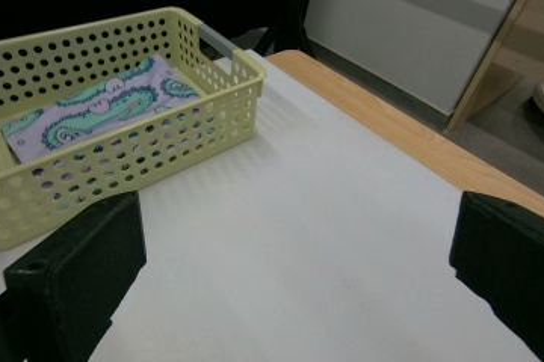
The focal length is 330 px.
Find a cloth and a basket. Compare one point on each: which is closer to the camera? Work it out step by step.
Cloth: pixel (97, 109), depth ≈ 35.6 cm
Basket: pixel (106, 162), depth ≈ 28.1 cm
Compare the depths: 28.1 < 35.6
Closer: basket
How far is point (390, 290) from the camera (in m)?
0.265
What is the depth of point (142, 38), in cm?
44.1
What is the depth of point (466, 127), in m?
1.397
